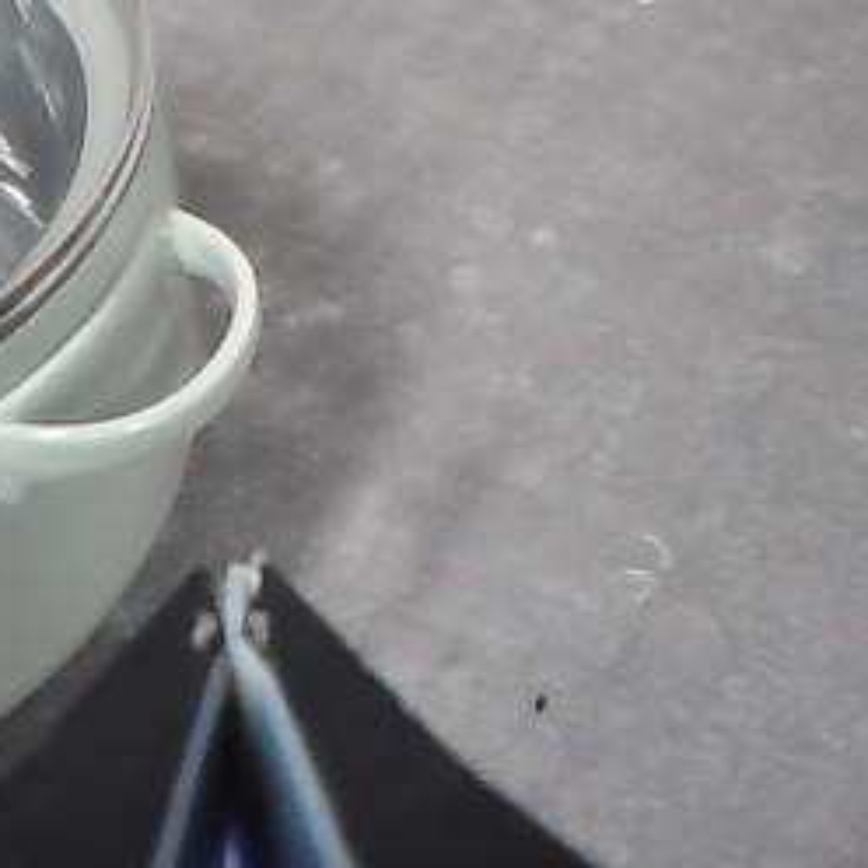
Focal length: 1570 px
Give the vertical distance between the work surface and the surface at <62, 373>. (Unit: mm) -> 116 mm.
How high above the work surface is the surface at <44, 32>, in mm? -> 118 mm.
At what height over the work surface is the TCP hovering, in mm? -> 237 mm.
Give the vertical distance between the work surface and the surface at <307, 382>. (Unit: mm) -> 0 mm.
